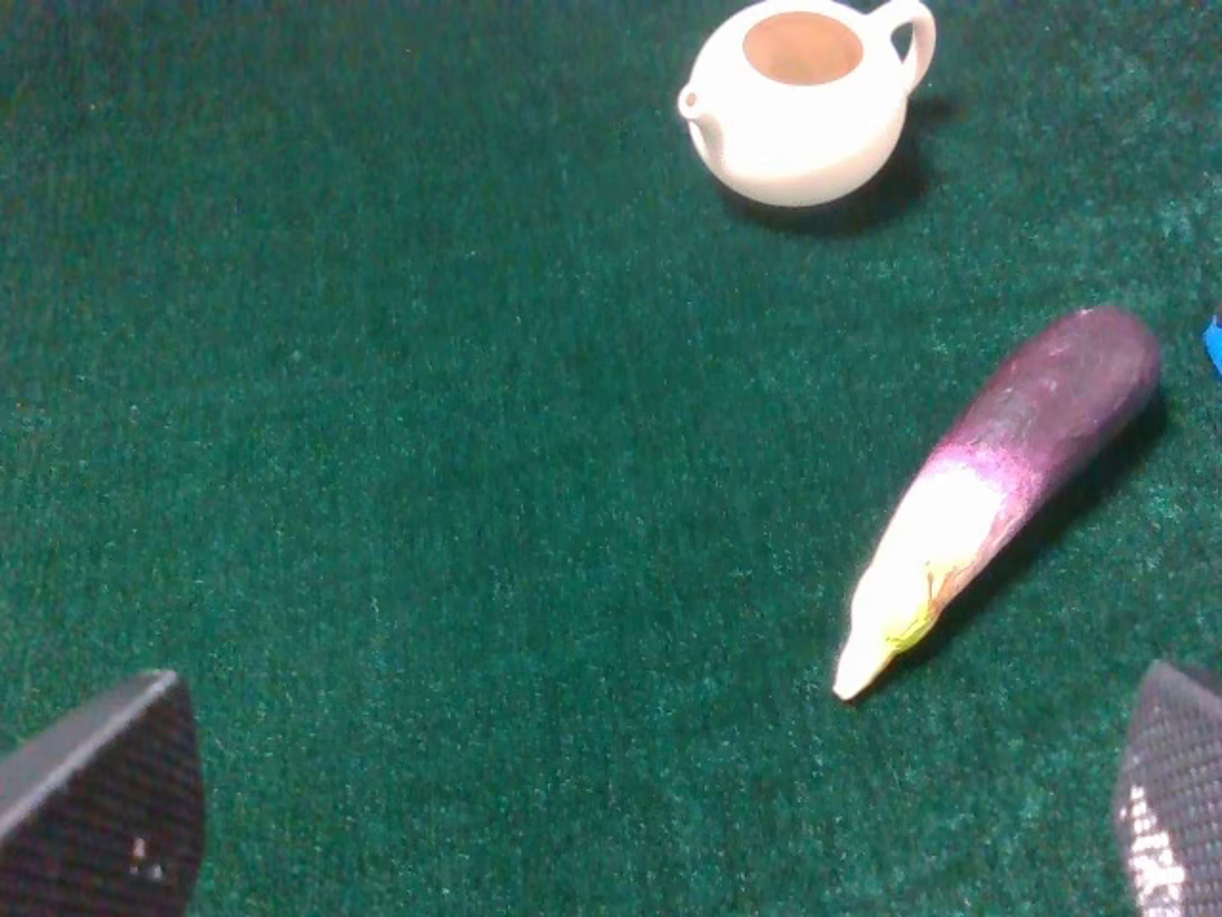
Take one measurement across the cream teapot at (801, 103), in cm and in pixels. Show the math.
Physical size ≈ 9.2 cm
Edges: (678, 103), (905, 103)
Size in pixels = 905 - 678 = 227 px
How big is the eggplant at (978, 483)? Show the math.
Physical size ≈ 14.7 cm
Edges: (850, 617), (1136, 320)
Size in pixels = sqrt((1136 - 850)^2 + (617 - 320)^2) = 412 px
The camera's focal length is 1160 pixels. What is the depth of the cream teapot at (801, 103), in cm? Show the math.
Distance from the camera = focal length * physical size / size in pixels = 1160 * 9.2 / 227 = 47.0 cm
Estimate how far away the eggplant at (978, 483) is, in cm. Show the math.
Distance from the camera = focal length * physical size / size in pixels = 1160 * 14.7 / 412 = 41.4 cm
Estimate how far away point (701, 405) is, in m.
0.445
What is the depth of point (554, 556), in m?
0.412
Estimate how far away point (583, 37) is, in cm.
56.3
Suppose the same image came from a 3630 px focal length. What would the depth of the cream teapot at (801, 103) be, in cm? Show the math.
Distance from the camera = focal length * physical size / size in pixels = 3630 * 9.2 / 227 = 147.1 cm
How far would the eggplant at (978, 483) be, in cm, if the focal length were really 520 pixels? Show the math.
Distance from the camera = focal length * physical size / size in pixels = 520 * 14.7 / 412 = 18.6 cm
